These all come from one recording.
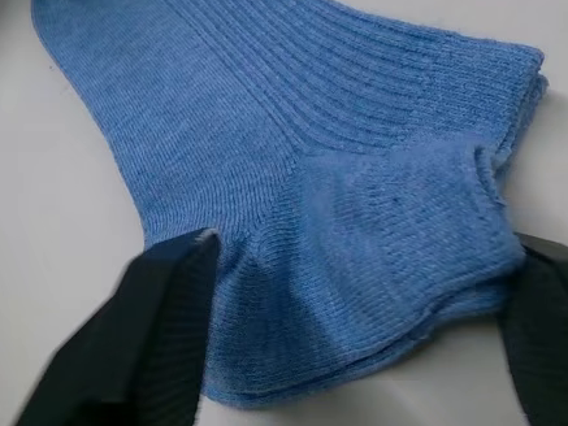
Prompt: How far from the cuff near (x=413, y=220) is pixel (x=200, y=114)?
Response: Roughly 0.079 m.

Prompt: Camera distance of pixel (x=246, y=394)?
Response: Roughly 0.107 m.

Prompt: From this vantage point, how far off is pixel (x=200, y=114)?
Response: Roughly 0.147 m.

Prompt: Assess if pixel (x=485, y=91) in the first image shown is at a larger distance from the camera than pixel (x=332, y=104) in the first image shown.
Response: No.

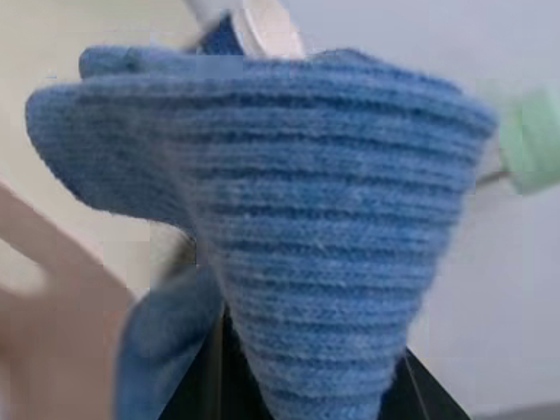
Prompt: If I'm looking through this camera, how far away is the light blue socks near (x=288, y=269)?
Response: Roughly 0.055 m.

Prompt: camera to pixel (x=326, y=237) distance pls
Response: Roughly 0.054 m.

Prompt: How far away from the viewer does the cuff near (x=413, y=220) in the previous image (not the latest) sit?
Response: Roughly 0.092 m.

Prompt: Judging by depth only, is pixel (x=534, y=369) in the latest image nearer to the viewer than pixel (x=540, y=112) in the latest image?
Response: No.

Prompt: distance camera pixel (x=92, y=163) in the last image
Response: Roughly 0.077 m.

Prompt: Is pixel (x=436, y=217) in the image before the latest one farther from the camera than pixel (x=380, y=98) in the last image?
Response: Yes.

